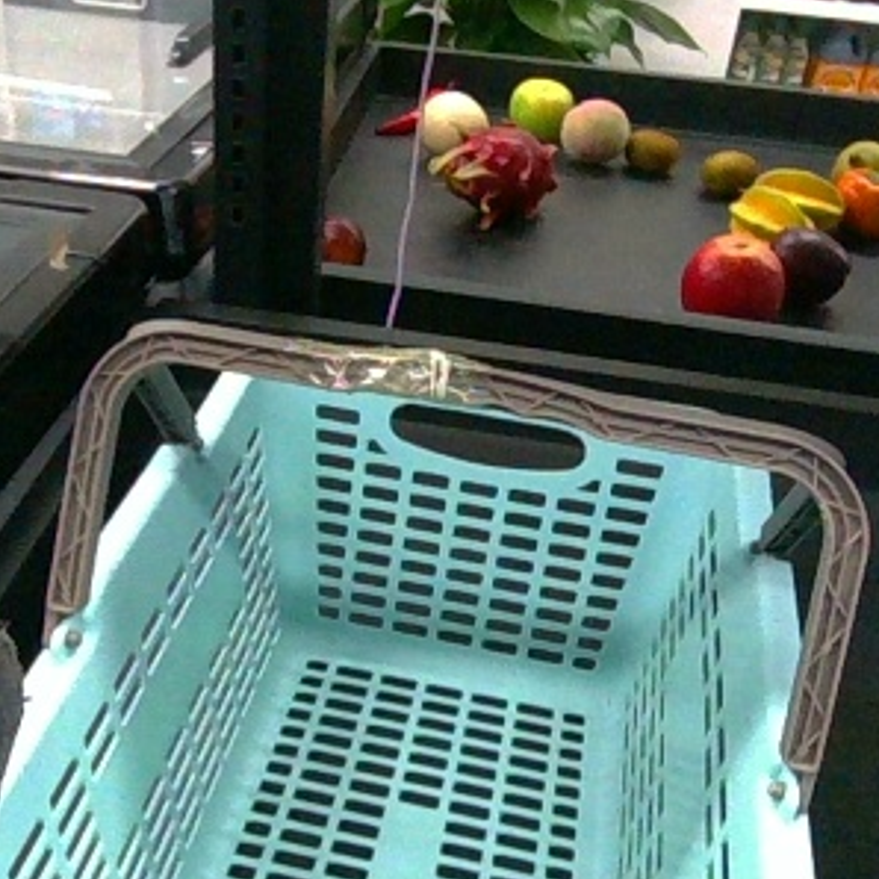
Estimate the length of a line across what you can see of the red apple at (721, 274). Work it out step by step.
True size ~ 9.1 cm
Endpoints: (686, 270), (783, 281)
Size in the image = sqrt((783 - 686)**2 + (281 - 270)**2) = 98 px
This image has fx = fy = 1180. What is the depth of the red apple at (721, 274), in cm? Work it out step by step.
Depth = focal length * true size / size in the image = 1180 * 9.1 / 98 = 109.6 cm
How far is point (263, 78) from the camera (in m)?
0.863
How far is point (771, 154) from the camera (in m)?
1.567
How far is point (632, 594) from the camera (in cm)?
67.8
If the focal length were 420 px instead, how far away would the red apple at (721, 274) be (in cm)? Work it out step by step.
Depth = focal length * true size / size in the image = 420 * 9.1 / 98 = 39.0 cm
